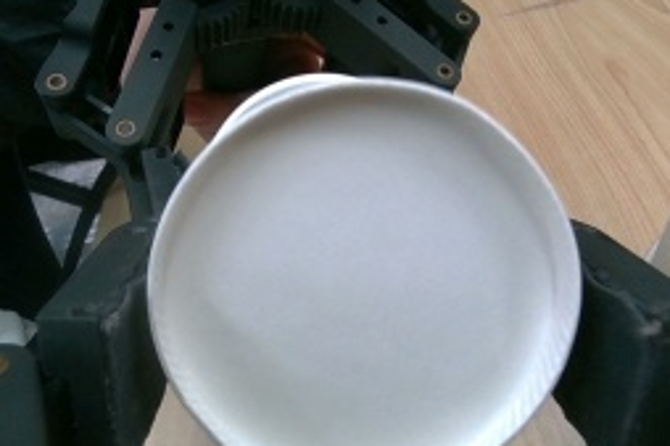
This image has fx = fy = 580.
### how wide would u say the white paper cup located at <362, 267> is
About 0.05 m.

